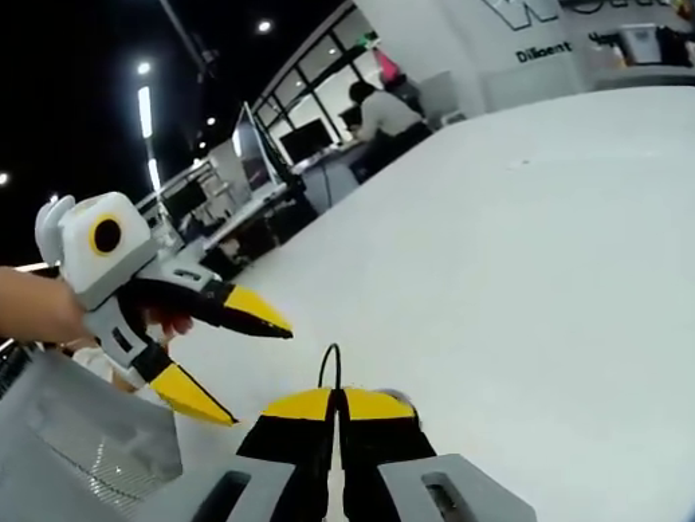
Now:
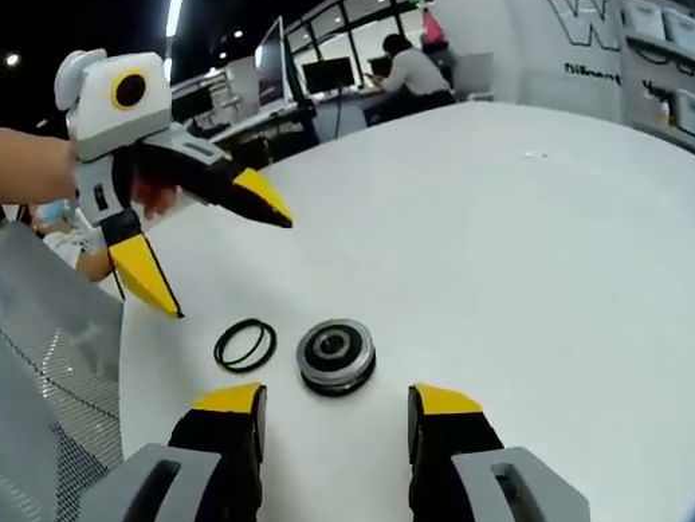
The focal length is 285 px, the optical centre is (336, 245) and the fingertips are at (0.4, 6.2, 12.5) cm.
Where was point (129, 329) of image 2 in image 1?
[185, 435]
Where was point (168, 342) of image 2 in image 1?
[228, 442]
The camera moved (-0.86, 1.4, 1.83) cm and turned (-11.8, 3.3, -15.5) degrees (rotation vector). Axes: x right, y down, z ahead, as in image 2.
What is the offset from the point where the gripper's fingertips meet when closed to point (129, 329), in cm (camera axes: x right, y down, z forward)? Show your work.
Same point in image 1: (185, 435)
Lens distortion: too large to triangulate
Depth: about 22.6 cm
Right of the camera: about -21.2 cm
Down from the camera: about 8.6 cm
Offset = (right, down, depth) - fingertips = (-21.2, 8.6, 22.6) - (0.4, 6.2, 12.5) = (-21.6, 2.4, 10.1) cm
If I closed now, would that point be between the fingertips? no
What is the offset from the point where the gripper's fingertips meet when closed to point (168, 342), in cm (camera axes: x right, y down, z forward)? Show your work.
Same point in image 1: (228, 442)
Lens distortion: too large to triangulate
Depth: about 19.9 cm
Right of the camera: about -14.1 cm
Down from the camera: about 8.1 cm
Offset = (right, down, depth) - fingertips = (-14.1, 8.1, 19.9) - (0.4, 6.2, 12.5) = (-14.5, 1.9, 7.4) cm
If I closed now, would that point be between the fingertips? no
